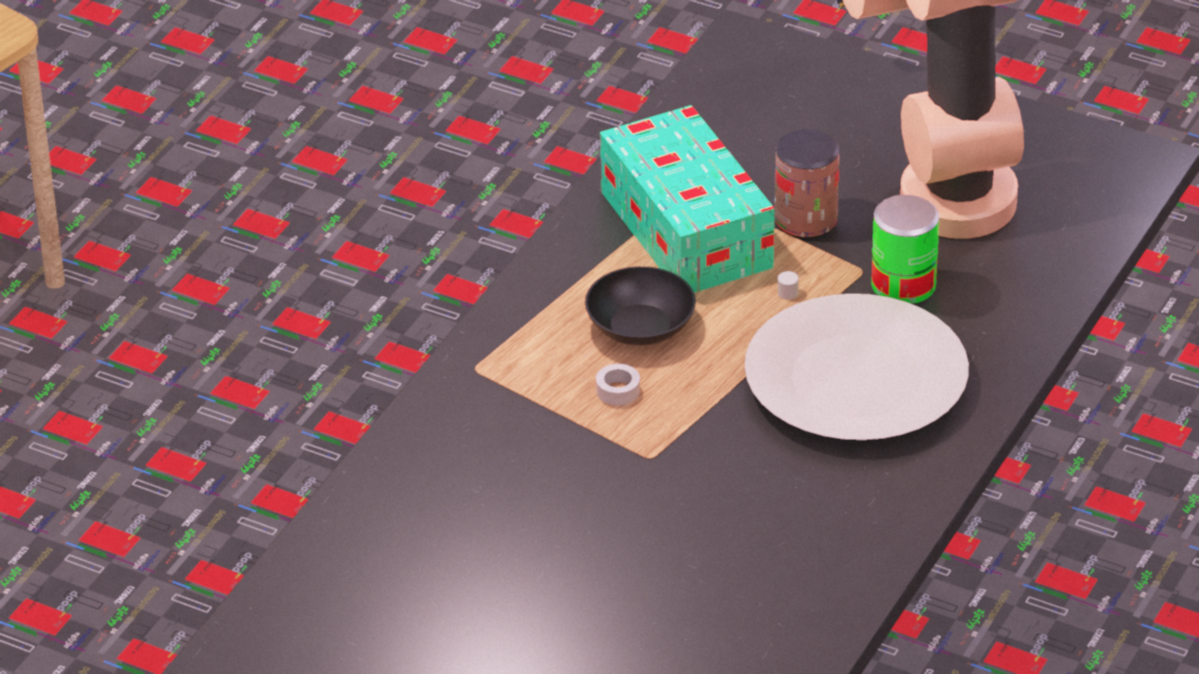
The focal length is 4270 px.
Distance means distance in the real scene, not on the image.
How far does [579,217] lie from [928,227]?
0.443 m

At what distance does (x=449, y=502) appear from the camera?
15.289ft

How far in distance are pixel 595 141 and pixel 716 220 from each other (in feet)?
5.468

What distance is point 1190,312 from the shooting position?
20.356 feet

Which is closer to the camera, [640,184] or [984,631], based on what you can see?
[640,184]

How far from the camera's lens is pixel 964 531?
5856 millimetres

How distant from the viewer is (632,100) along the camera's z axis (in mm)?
6611

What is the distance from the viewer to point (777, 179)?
4.970 meters

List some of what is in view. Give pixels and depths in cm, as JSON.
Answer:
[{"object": "cylinder", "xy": [788, 285], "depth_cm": 489.8}]

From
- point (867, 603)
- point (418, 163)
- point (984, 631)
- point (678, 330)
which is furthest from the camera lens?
point (418, 163)

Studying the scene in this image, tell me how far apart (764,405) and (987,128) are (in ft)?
1.484

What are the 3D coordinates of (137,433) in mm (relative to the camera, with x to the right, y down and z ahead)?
(-654, 137, 6034)

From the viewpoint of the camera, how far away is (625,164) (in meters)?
4.963

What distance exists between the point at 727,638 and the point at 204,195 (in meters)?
2.154

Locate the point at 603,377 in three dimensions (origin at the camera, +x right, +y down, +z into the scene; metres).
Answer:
(0.005, 0.046, 4.783)

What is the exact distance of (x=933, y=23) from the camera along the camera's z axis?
4.871 m

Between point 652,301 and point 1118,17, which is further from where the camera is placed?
point 1118,17

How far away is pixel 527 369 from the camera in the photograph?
4825mm
